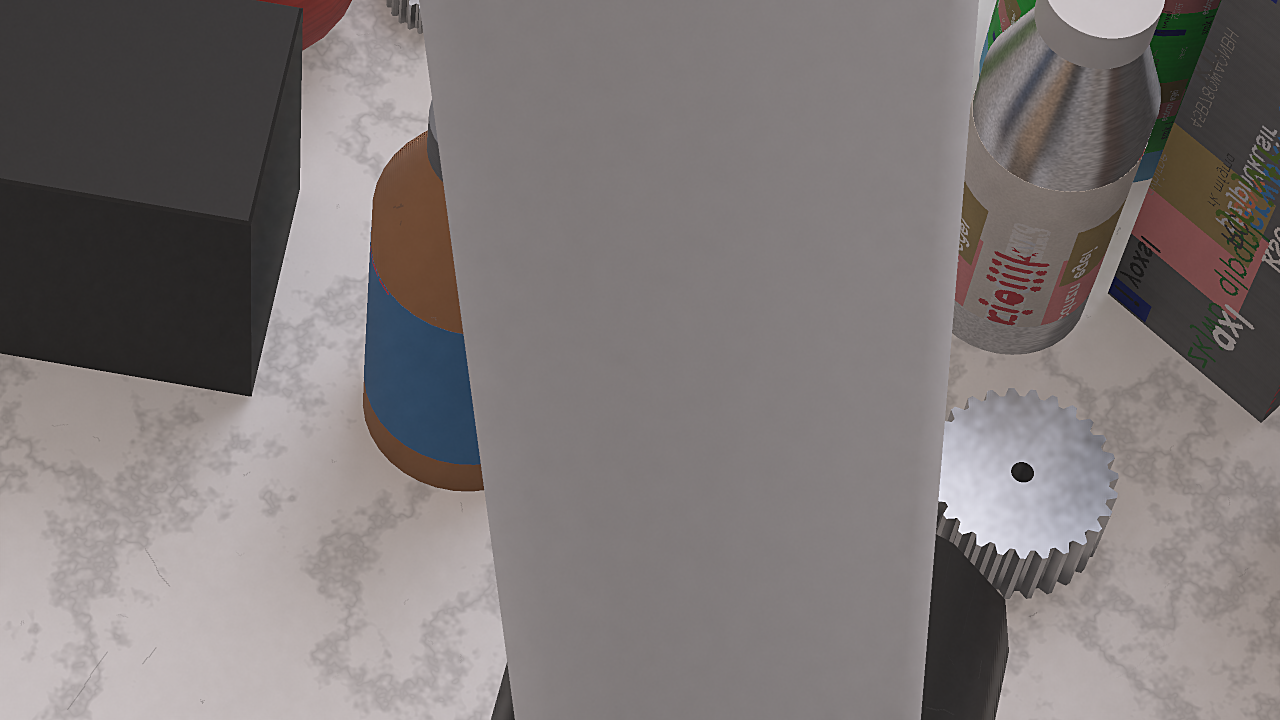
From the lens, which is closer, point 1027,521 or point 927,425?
point 927,425

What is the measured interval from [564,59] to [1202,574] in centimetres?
50.0

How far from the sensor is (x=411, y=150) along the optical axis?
879 millimetres

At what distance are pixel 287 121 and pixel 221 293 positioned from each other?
0.049 m

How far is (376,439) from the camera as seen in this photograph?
95.8 cm

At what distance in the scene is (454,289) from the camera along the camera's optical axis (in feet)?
2.862

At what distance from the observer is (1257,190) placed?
0.923 metres

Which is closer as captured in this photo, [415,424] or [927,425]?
[927,425]

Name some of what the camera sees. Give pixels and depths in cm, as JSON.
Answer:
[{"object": "gear", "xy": [1024, 490], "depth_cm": 94.4}]

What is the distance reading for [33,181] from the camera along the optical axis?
890 mm

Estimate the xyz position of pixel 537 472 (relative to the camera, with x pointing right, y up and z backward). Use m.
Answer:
(-0.017, -0.019, -0.611)

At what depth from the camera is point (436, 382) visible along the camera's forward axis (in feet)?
2.982

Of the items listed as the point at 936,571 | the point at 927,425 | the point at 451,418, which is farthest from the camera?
the point at 451,418

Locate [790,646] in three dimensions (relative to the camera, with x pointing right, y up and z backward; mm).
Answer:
(27, -51, -646)

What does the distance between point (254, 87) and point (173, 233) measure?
0.141 feet

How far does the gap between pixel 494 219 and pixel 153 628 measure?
402 mm

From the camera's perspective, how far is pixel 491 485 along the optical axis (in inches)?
25.36

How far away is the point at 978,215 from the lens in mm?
946
